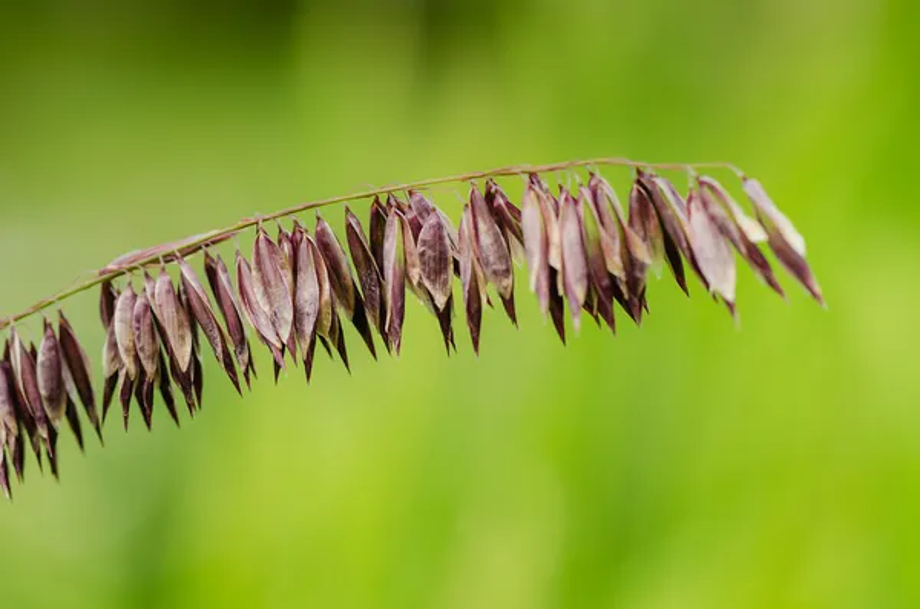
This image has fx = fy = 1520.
How far does the camera sit from the point at (715,272)?
4.3 in
How far away does the point at (706,250) sit from the point where this was shot?
4.4 in
Tell me how far it is between the drooping seed near (305,298) and the point at (706,250).
1.2 in
